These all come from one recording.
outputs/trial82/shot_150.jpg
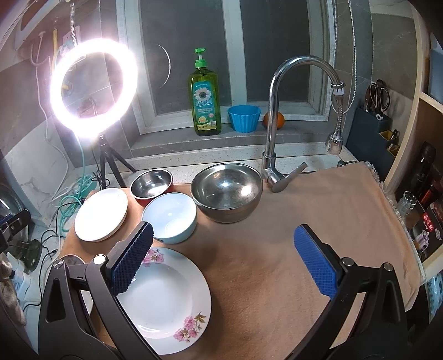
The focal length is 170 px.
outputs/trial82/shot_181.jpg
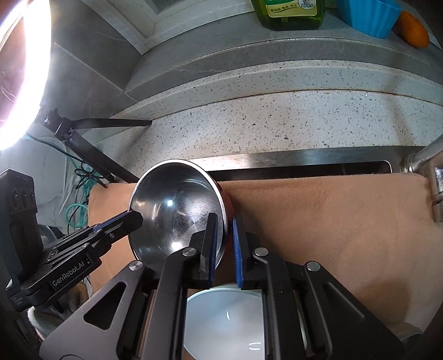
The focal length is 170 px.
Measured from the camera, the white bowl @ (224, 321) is 11.4 centimeters away.
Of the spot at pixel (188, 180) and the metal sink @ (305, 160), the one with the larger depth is the metal sink @ (305, 160).
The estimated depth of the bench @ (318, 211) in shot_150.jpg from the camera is 33.3 centimeters.
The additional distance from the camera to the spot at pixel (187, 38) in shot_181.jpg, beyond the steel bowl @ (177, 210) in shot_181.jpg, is 3.8 centimeters.
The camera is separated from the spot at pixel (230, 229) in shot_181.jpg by 11.8 centimeters.
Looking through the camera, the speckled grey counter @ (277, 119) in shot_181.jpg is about 20.8 centimeters away.
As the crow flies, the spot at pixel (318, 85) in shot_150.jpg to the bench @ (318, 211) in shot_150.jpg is 52.6 centimeters.
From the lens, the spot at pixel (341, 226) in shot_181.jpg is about 12.4 centimeters away.
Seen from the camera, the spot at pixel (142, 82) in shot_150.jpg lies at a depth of 48.6 centimeters.
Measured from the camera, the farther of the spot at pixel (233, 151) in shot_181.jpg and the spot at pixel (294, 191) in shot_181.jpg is the spot at pixel (233, 151) in shot_181.jpg.
